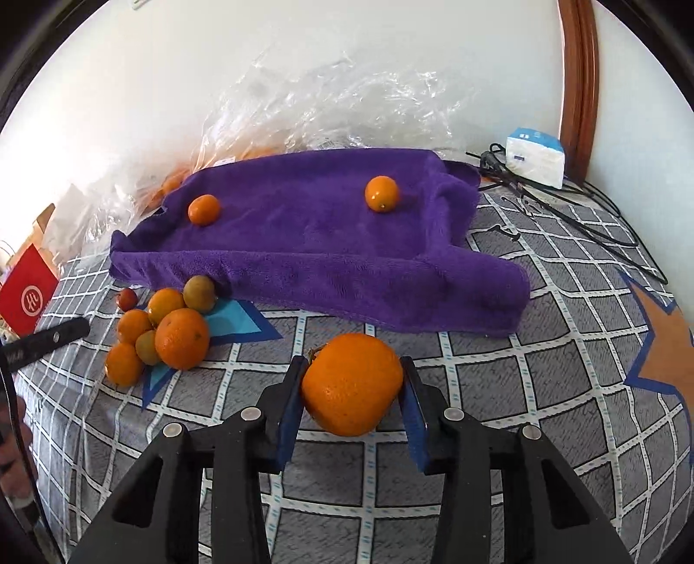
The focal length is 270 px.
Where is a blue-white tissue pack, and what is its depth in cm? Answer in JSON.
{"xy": [533, 153], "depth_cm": 25.8}
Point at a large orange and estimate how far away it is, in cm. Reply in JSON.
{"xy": [352, 380], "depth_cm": 9.0}
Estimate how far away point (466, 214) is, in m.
0.183
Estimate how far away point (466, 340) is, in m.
0.141
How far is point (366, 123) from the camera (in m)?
0.330
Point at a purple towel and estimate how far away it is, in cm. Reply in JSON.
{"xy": [295, 237], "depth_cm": 21.8}
